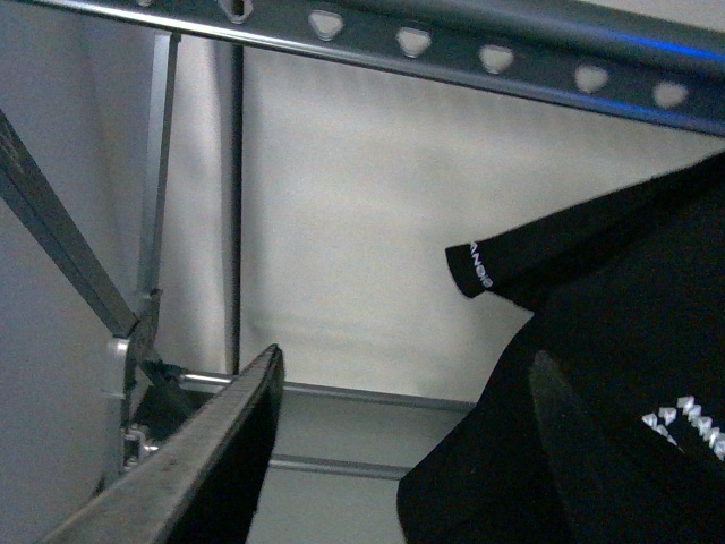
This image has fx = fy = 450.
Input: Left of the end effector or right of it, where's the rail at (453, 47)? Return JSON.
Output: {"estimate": "right"}
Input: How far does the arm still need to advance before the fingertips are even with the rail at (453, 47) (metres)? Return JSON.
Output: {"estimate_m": 0.218}
